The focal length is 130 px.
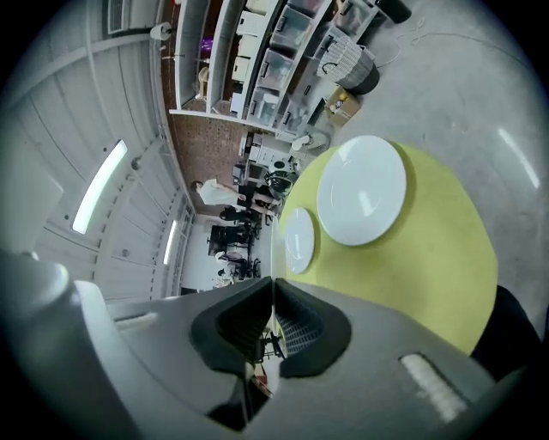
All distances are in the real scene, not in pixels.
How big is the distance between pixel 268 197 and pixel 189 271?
4.311 meters

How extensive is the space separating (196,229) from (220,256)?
2.413 m

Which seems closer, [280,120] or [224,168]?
[280,120]

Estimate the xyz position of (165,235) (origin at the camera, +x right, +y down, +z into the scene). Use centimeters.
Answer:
(-301.9, 54.1, 296.4)

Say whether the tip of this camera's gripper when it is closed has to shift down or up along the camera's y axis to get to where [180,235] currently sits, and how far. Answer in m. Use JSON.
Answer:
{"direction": "down", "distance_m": 0.671}

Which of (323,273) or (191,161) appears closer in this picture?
(323,273)

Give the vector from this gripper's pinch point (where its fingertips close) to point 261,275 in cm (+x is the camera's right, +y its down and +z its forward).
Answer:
(-34.9, 147.8, 303.4)

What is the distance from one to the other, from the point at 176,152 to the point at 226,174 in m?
1.328

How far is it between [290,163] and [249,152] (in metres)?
0.832

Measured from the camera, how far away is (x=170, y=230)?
9.324 ft

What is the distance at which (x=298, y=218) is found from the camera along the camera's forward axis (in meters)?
0.298

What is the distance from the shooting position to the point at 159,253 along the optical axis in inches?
106.50

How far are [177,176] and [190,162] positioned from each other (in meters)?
0.727

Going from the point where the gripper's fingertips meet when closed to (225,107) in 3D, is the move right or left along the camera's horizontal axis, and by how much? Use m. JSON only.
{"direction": "left", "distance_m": 0.801}

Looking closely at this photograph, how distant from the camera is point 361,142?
0.465 feet

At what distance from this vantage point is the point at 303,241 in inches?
10.32

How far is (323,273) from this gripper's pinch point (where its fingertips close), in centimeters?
13.4

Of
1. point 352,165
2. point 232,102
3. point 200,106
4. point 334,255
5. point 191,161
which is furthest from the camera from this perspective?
point 191,161

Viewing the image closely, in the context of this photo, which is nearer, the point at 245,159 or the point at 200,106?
the point at 200,106

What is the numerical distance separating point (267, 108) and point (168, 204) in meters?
3.648

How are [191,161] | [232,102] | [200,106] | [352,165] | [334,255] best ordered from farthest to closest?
[191,161] → [200,106] → [232,102] → [334,255] → [352,165]

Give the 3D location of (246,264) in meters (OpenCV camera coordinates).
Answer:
(-0.751, 1.285, 3.267)

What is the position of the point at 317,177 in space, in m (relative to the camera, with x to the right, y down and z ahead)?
(0.089, -0.079, 0.259)

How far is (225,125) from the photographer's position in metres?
2.018

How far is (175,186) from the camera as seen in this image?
3.385 metres

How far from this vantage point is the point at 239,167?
266.6cm

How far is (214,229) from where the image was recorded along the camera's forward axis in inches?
189.69
